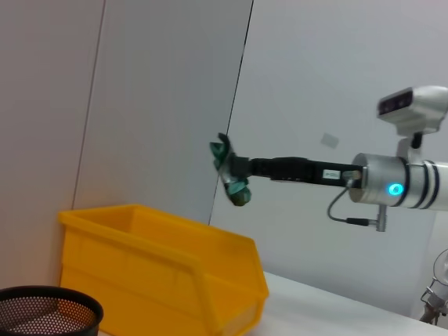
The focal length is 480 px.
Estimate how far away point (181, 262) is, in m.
0.472
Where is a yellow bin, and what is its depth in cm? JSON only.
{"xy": [160, 270], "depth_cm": 48.5}
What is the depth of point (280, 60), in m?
0.865
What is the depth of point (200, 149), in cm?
82.2
